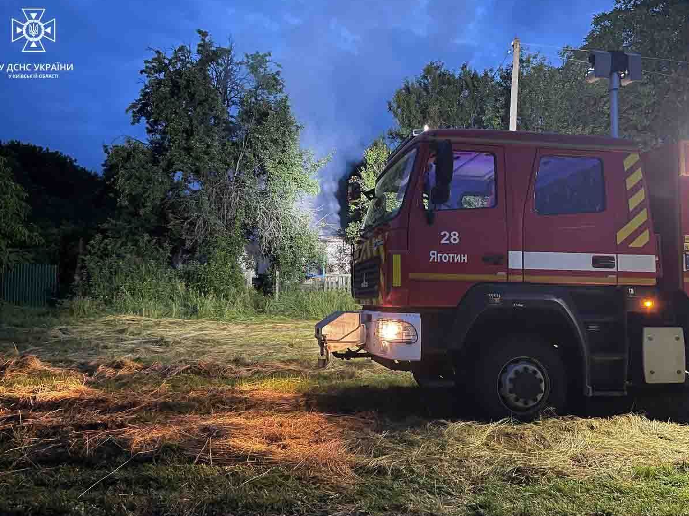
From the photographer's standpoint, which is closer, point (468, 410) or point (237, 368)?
point (468, 410)

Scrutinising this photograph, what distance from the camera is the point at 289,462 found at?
4069 mm

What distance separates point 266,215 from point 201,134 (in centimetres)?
327

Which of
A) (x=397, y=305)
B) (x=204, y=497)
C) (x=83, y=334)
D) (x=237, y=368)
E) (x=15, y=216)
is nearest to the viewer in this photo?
(x=204, y=497)

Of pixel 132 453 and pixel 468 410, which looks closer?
pixel 132 453

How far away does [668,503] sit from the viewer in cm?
344

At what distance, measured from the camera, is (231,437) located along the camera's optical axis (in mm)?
4586

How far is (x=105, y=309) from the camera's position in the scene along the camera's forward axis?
55.3 ft

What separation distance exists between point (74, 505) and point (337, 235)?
22.3 metres

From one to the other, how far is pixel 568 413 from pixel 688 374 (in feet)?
4.24

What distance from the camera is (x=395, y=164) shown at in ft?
20.2

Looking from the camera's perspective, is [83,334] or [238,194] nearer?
[83,334]

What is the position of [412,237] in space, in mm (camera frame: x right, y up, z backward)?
(619, 186, -5247)

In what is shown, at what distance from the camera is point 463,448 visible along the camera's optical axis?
14.6 ft

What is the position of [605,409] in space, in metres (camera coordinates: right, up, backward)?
(2.84, -1.65, -6.25)

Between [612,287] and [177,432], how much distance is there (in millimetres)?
4165

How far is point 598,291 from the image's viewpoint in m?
5.46

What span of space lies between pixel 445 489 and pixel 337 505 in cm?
73

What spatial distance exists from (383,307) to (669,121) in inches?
719

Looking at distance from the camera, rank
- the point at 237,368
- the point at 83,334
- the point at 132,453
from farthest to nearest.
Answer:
the point at 83,334 > the point at 237,368 > the point at 132,453

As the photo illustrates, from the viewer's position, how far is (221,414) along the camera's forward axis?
18.2ft

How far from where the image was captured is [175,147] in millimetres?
17908

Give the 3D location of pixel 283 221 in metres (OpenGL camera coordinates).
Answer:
(-2.01, 1.22, -19.17)
